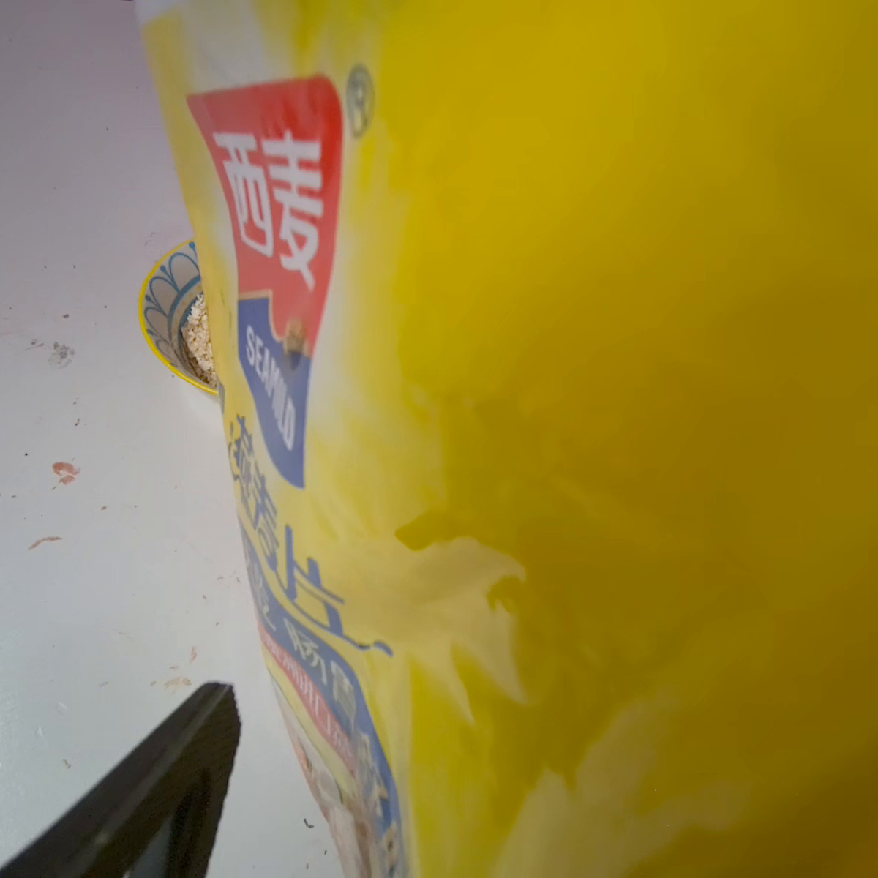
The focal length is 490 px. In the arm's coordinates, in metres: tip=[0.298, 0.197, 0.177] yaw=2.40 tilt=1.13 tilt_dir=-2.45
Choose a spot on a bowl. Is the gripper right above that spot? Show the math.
Bowl: pixel (170, 294)
Going straight down, the gripper lands at: (335, 777)
Gap right in the picture ≈ -0.125 m
Gap up in the picture ≈ 0.202 m
Picture right, in the arm's axes = (cos(yaw), sin(yaw)) = (cos(2.40), sin(2.40)) = (-0.737, 0.675)
Picture up, in the arm's axes = (-sin(yaw), cos(yaw)) = (-0.675, -0.737)
Move = gap right · picture right + gap up · picture up = -0.125 · (-0.737, 0.675) + 0.202 · (-0.675, -0.737) = (-0.044, -0.233) m
New position = tip + move = (0.298, 0.197) + (-0.044, -0.233) = (0.254, -0.036) m
Length of the move = √((-0.044)² + (-0.233)²) = 0.237 m
Lined up (within 0.02 m)? 0.237 ≥ 0.02, so no
